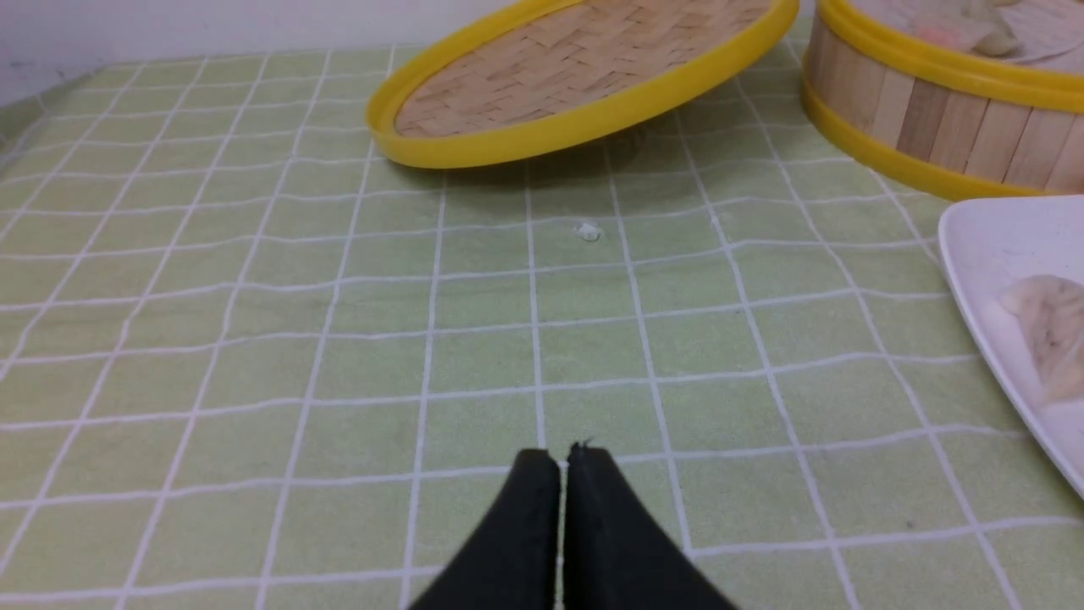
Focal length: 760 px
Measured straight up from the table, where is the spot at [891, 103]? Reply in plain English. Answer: Its height is 3.8cm.
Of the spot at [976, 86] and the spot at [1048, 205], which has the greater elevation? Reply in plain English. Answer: The spot at [976, 86] is higher.
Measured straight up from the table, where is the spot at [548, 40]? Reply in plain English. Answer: It's 1.8cm up.
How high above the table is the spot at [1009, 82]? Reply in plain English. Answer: Its height is 6.5cm.
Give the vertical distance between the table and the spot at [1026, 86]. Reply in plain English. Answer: Its height is 6.4cm.
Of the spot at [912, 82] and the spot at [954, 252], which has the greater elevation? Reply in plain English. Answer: It's the spot at [912, 82].
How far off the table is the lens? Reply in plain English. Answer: The camera is at 23.3cm.
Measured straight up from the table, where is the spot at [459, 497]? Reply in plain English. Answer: It's 0.0cm up.
